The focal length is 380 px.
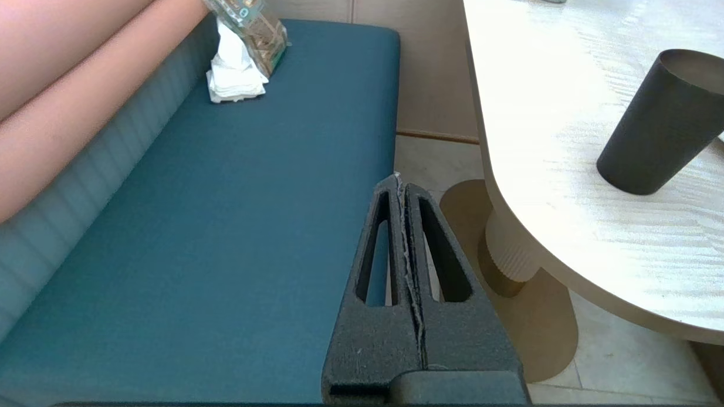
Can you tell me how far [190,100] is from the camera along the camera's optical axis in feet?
3.183

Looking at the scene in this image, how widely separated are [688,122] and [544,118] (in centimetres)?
16.3

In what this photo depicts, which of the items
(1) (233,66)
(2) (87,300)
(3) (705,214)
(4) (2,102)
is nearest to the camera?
(3) (705,214)

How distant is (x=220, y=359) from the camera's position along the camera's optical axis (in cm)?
53.9

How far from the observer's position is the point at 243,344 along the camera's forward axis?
21.88 inches

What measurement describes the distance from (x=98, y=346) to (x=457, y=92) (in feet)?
4.717

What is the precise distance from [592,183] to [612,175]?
0.062ft

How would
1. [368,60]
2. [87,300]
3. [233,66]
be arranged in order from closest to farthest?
[87,300], [233,66], [368,60]

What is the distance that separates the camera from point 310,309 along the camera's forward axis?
60.3 centimetres

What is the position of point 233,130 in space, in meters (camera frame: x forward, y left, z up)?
(0.900, 0.303, 0.173)

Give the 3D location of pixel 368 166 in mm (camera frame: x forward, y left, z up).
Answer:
(843, -15, 83)

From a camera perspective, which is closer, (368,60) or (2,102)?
(2,102)

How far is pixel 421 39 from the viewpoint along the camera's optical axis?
1.420 metres

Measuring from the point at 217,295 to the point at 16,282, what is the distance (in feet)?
0.974

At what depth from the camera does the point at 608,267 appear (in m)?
0.308

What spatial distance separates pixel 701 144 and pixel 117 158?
901mm

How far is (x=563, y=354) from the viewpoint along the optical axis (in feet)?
3.493

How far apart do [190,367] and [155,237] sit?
0.849 feet

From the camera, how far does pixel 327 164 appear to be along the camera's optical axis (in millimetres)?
838

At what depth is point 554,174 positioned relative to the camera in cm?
38.4

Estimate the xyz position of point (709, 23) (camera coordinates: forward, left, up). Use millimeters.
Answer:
(693, -641, 333)

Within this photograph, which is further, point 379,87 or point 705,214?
point 379,87

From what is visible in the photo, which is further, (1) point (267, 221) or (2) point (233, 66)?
(2) point (233, 66)
